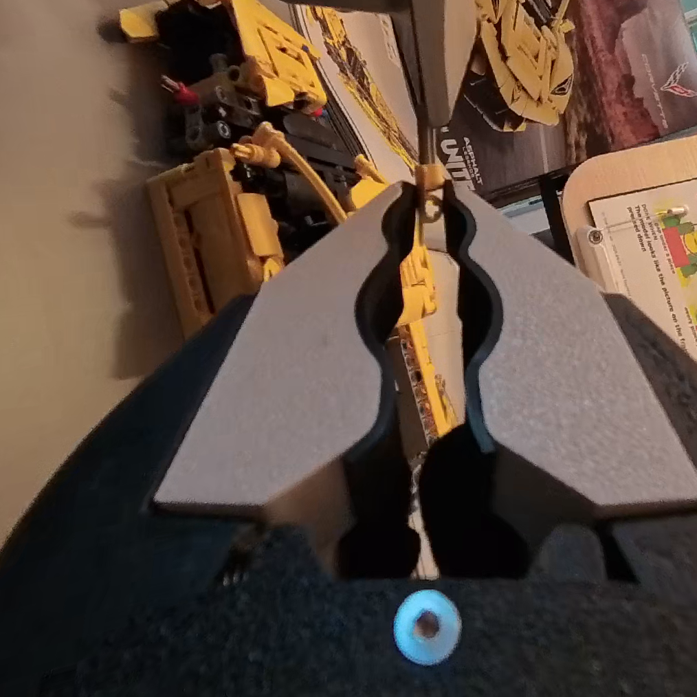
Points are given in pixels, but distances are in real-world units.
The distance from pixel column 469, row 236 to pixel column 554, row 379 is 40mm.
Pixel column 318, row 377 lies at a distance from pixel column 185, row 215 of about 156mm.
Pixel column 411, row 482 has a depth from the camera of 280mm.
